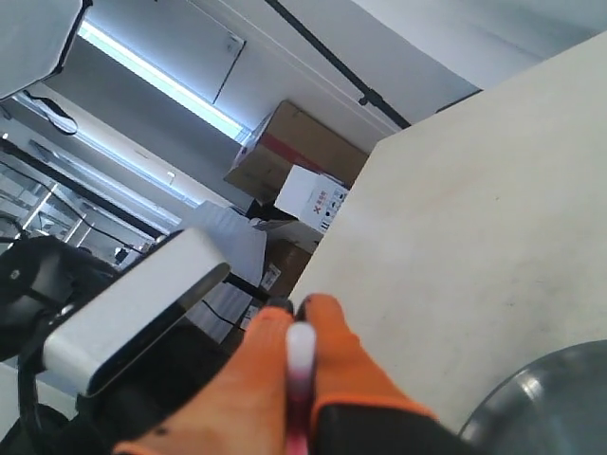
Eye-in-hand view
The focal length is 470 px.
Q: Let me know whether pixel column 340, row 376 is farther from the camera than 0.1 meters.
A: No
Q: does pixel column 133, row 50 sit further than 5.2 meters away from the lens
A: No
Q: Give the depth of pixel column 546, row 320 relative to the camera. Answer in m. Tell me briefly.
A: Looks like 0.39 meters.
Q: Could you estimate how far pixel column 14, row 124 is from the camera (m)? Answer in a sentence.
A: The camera is 3.81 meters from pixel column 14, row 124.
